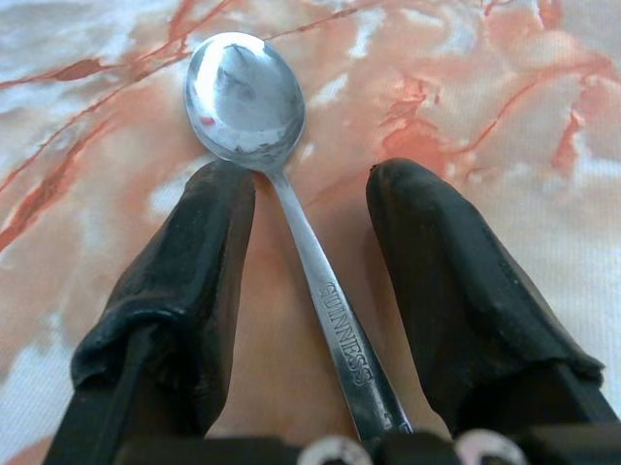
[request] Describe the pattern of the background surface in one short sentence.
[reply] It has a marbled pattern of orange and white with reddish veins.
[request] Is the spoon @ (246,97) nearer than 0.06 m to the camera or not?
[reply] no
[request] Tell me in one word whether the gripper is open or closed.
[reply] Open
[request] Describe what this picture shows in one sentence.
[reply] A silver metal spoon lies on a marbled surface between two black gripper fingers.
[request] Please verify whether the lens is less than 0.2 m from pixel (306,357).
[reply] yes
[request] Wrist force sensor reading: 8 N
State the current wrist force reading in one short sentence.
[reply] The wrist force reading is 8 N.
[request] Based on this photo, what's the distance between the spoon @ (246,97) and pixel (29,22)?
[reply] 0.172 m or so.
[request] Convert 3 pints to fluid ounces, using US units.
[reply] 48 US fluid ounces
